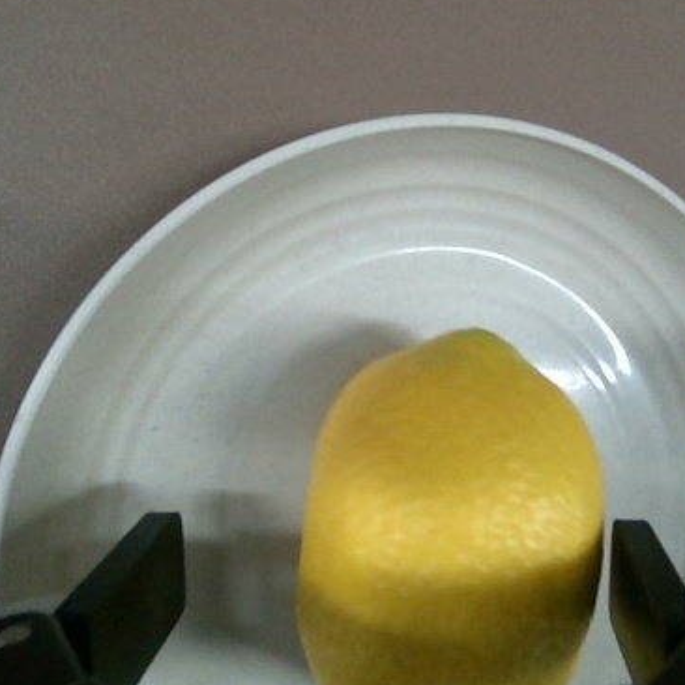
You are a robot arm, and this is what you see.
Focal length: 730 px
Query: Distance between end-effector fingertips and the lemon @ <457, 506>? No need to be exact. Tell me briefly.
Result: The gap from the gripper tips to the lemon @ <457, 506> is around 49 millimeters.
